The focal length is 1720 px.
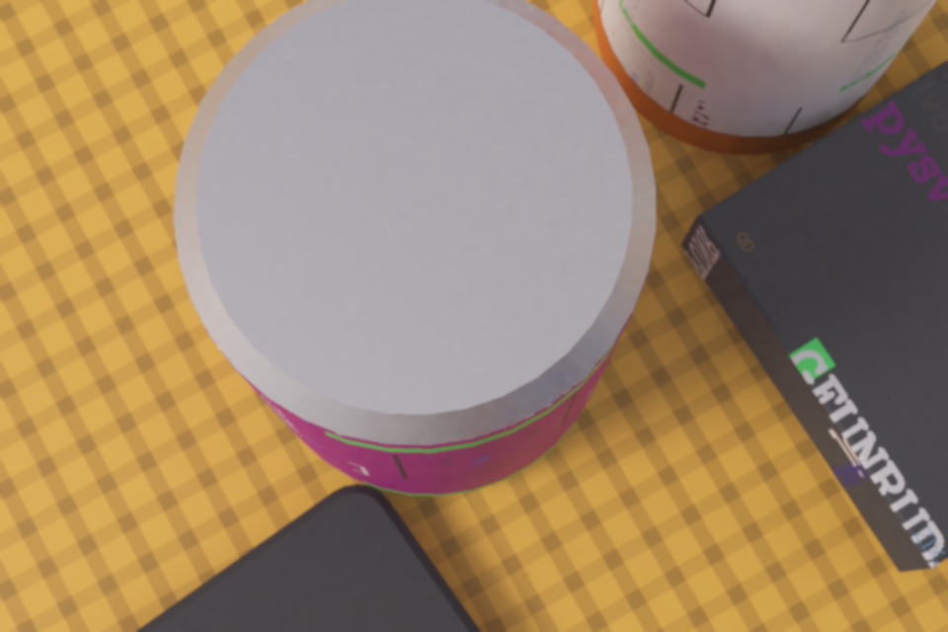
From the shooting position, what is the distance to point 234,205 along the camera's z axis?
0.26 metres

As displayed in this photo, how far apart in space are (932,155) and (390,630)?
5.69 inches

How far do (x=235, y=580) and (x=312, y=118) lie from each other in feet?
0.40

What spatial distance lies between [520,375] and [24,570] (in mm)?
151

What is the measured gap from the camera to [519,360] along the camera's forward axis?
25.5 cm

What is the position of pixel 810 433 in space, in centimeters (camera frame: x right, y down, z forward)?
(7.0, 2.4, 36.0)

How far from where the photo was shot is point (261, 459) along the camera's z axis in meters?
0.36

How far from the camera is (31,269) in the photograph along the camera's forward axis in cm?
37.0

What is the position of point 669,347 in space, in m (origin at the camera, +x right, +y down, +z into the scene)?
(0.042, 0.007, 0.367)

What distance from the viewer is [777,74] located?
320mm

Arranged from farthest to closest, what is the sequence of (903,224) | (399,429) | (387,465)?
(903,224) → (387,465) → (399,429)

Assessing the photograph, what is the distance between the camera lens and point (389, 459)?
0.927 feet

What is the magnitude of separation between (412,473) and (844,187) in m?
0.11

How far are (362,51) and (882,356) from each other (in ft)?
0.43

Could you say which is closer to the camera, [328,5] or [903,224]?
[328,5]

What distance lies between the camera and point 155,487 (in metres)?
0.36

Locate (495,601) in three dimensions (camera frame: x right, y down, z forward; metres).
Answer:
(0.004, 0.059, 0.358)

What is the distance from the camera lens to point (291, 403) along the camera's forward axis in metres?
0.26

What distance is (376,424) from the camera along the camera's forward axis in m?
0.26

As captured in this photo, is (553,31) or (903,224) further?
(903,224)

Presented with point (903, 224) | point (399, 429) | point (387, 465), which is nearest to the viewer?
point (399, 429)

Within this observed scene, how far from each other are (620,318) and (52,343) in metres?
0.16
